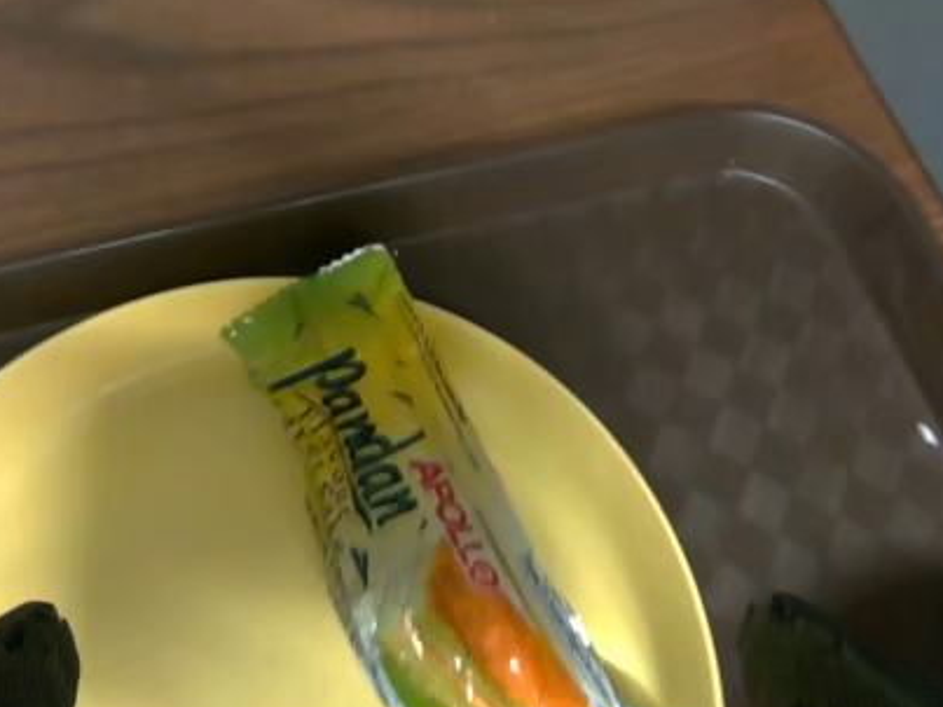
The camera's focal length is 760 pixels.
the snack wrapper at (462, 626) L/R of the jaws - Right.
the yellow plate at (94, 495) L/R of the jaws - Left.
the yellow plate along-axis offset from the jaw tips - 75 mm.
the snack wrapper axial distance ahead of gripper - 52 mm.
